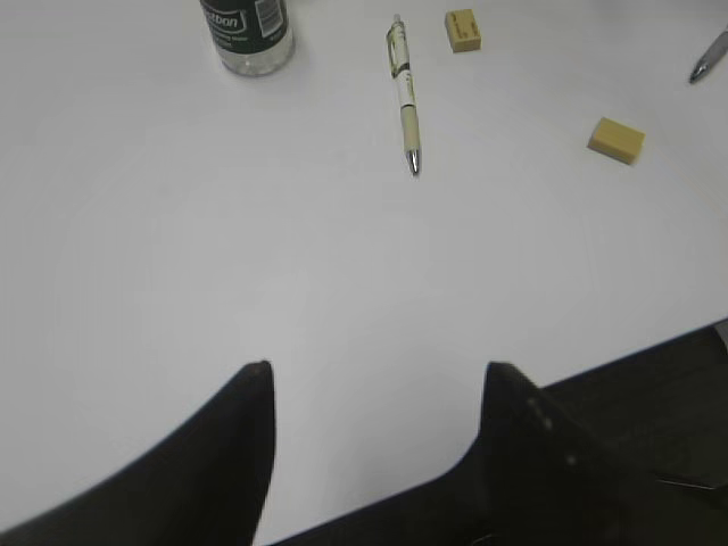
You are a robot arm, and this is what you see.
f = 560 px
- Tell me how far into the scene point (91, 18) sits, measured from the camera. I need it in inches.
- About 17.9 inches from the camera.
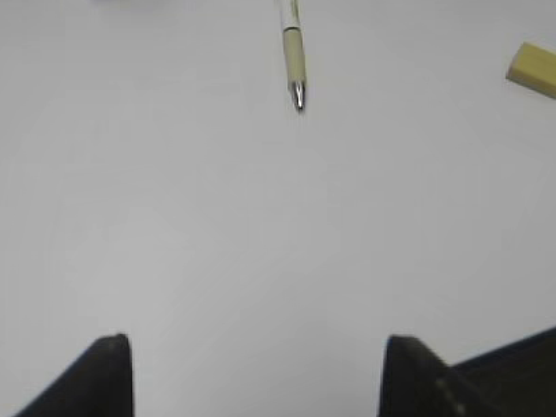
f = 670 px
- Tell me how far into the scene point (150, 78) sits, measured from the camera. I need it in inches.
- About 15.6 inches from the camera.
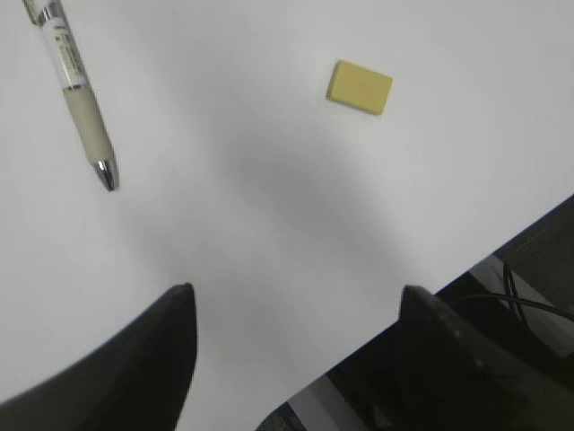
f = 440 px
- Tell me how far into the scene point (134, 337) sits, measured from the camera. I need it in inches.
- About 3.5 inches from the camera.
